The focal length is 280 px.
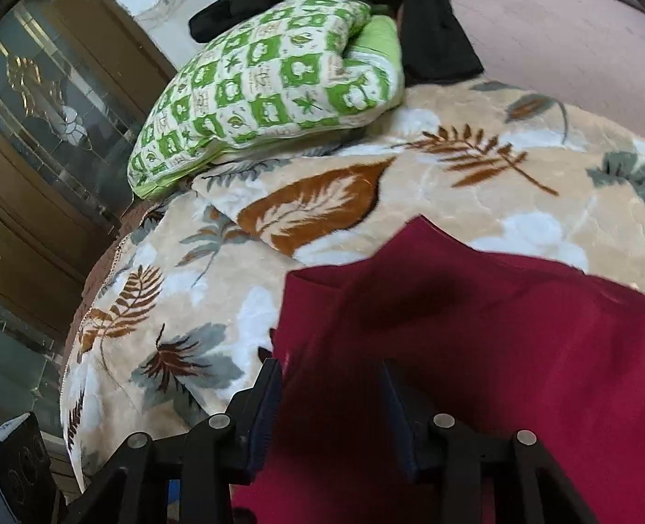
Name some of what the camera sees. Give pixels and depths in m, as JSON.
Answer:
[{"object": "red cloth", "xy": [485, 373], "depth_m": 0.100}]

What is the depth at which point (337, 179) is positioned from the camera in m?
0.27

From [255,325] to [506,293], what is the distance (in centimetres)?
18.1

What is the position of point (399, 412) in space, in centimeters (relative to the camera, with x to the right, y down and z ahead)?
(2.3, 4.4, 7.4)

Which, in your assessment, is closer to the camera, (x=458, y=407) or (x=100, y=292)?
(x=458, y=407)

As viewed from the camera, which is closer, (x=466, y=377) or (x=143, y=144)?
(x=466, y=377)

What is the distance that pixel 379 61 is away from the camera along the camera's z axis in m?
0.24

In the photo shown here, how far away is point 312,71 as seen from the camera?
9.07 inches

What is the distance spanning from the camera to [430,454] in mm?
57

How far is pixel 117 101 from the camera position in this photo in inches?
25.58

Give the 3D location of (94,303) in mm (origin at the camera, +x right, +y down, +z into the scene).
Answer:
(-431, 64, 407)

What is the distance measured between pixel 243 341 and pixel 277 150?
9.88 inches

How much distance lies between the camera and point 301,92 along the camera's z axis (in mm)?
248

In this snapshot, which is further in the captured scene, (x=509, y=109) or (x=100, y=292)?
(x=100, y=292)

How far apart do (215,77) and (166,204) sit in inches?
10.92

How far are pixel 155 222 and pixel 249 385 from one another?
0.40m

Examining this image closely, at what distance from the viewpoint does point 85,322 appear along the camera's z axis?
0.37 m

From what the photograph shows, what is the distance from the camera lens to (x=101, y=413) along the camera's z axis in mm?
218
